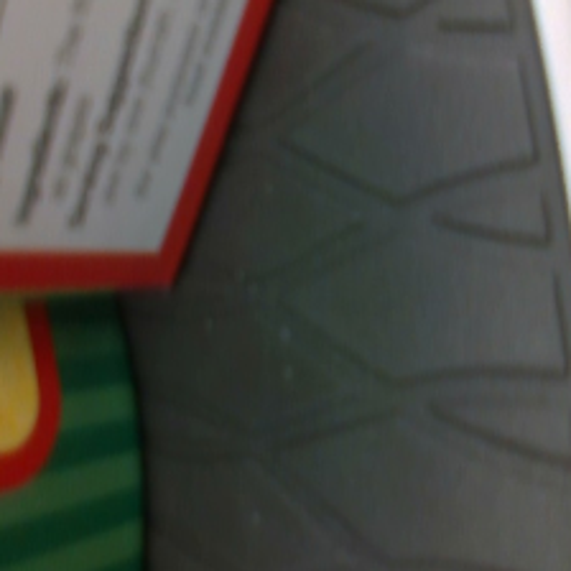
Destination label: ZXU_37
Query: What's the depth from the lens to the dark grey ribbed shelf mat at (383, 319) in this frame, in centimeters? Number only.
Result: 5.3
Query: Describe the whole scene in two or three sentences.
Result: A dark grey surface with a raised or grooved pattern of angled lines fills most of the blurry view. At the upper left is a white panel with a red border and printed text, and below it is a rounded green striped item with a yellow and red design. A bright white area shows along the right edge.
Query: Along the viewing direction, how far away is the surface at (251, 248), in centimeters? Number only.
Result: 6.1
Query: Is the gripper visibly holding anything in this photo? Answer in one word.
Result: No
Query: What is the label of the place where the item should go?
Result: The item should go to the place labelled ZXU_37.
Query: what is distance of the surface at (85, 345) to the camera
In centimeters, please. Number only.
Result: 6.7
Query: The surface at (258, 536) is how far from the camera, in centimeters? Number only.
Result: 6.1
